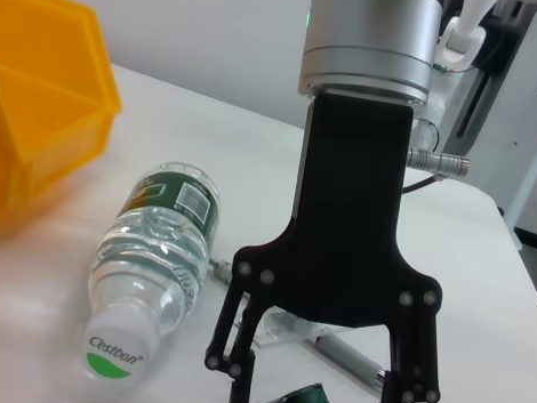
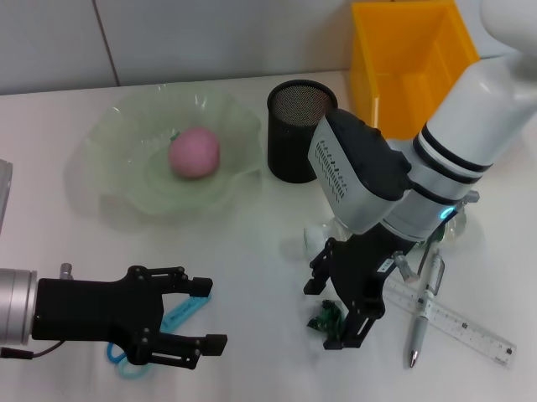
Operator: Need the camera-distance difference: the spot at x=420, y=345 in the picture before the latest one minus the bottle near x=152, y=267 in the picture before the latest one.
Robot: -2.8 inches
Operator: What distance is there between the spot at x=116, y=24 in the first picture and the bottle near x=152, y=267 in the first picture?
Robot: 22.1 inches
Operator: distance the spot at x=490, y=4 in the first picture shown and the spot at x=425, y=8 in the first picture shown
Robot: 65.2 inches
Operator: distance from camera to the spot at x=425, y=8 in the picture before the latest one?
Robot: 10.1 inches
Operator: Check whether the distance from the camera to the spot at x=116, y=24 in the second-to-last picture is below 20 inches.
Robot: no
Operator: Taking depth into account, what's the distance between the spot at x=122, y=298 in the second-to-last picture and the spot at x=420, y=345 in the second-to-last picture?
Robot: 5.3 inches
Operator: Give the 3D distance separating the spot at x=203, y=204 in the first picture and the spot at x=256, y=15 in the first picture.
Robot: 17.9 inches
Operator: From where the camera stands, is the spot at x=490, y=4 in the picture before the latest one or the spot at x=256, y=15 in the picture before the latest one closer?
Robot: the spot at x=256, y=15 in the picture before the latest one
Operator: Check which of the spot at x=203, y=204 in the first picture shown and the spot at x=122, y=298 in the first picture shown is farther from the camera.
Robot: the spot at x=203, y=204 in the first picture shown
